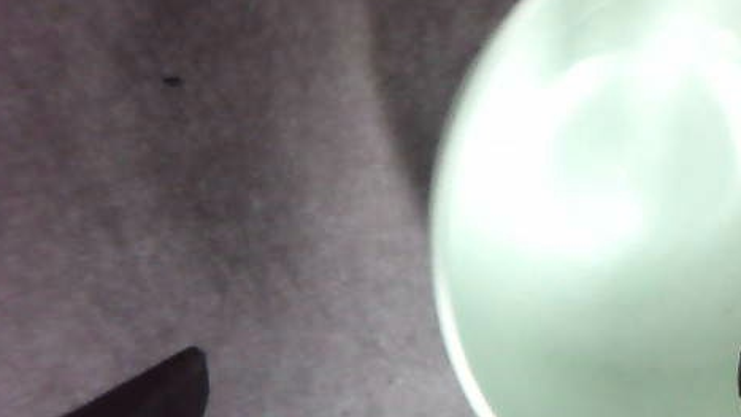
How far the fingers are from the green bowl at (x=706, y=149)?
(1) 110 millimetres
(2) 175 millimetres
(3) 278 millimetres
1
